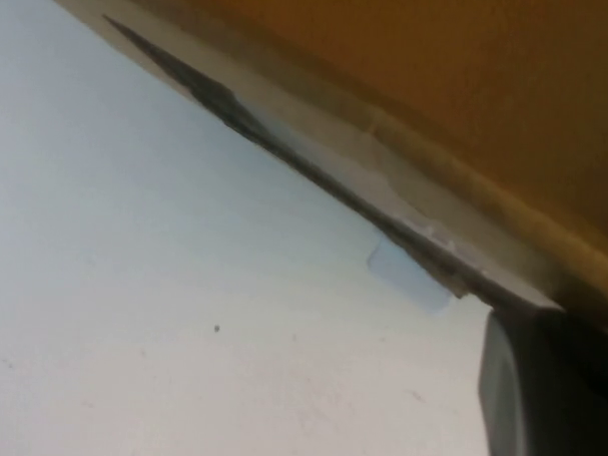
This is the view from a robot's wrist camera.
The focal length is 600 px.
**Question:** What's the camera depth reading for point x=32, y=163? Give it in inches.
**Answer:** 15.8 inches.

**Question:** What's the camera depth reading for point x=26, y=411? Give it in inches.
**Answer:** 14.0 inches.

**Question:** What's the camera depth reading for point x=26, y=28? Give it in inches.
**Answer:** 17.0 inches.

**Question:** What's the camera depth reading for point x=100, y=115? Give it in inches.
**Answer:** 16.0 inches.

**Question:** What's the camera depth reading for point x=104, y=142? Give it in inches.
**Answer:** 15.7 inches.

